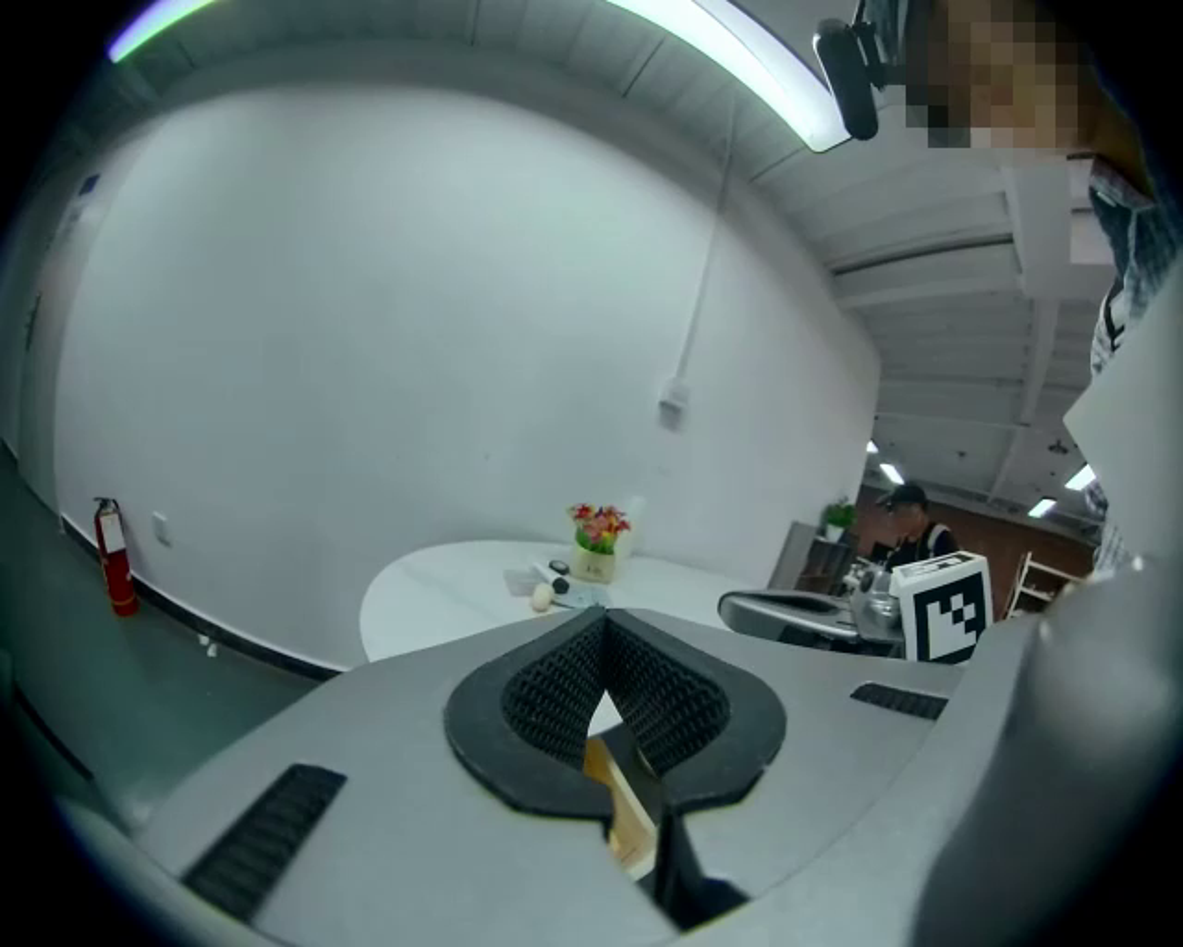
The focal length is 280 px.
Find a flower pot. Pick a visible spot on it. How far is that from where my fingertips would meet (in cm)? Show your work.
Where the fingertips would meet: at (616, 601), depth ≈ 11.0 cm
Flower pot: at (594, 566), depth ≈ 66.2 cm
Forward = object depth - fingertip depth = 66.2 - 11.0 = 55.2 cm
Right of the fingertips ≈ -1.5 cm
Down from the fingertips ≈ 17.7 cm
Straight-line distance = √(forward² + right² + down²) = √(55.2² + (-1.5)² + 17.7²) = 58.0 cm
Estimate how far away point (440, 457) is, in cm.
69.2
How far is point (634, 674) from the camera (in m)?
0.084
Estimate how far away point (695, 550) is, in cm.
105.8
